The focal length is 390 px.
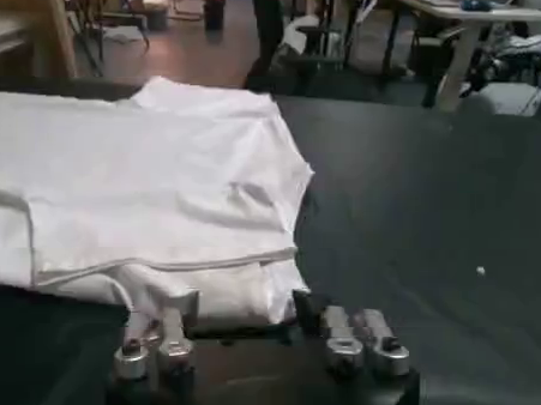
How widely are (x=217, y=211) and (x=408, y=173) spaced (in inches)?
8.74

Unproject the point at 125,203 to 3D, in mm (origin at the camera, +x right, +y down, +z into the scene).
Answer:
(-119, 0, 310)

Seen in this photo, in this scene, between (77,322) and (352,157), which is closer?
(77,322)

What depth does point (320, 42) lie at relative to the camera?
1976 mm

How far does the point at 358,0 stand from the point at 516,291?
7.100 feet

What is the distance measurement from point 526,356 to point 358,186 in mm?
196

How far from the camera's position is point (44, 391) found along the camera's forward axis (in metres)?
0.19

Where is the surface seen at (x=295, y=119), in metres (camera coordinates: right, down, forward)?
(0.032, -0.110, 0.526)

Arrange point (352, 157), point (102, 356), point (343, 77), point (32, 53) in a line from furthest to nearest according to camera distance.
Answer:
point (343, 77) → point (32, 53) → point (352, 157) → point (102, 356)

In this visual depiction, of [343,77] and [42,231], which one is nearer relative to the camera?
[42,231]

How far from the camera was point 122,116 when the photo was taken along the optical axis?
0.47 metres

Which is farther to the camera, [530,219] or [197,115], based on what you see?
[197,115]

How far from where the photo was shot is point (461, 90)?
1755 millimetres

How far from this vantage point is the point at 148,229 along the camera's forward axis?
0.928 feet

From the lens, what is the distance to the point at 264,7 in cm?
150.1

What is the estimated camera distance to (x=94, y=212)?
29.3 cm

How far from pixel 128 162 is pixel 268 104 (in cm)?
23.1

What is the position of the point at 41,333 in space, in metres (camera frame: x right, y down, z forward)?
(-0.137, 0.079, 0.218)

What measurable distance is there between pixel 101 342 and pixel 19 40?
114.6 centimetres

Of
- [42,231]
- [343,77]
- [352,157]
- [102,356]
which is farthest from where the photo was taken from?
[343,77]

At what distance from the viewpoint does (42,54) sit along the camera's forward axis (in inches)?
44.56

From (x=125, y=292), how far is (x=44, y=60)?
1200 millimetres

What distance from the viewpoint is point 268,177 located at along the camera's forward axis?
37.1 centimetres
